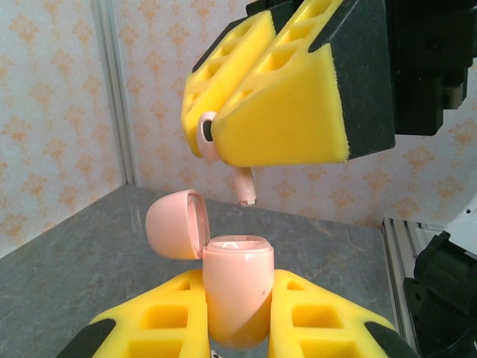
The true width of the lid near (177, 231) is 19 mm.
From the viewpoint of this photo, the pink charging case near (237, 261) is 73 mm away.
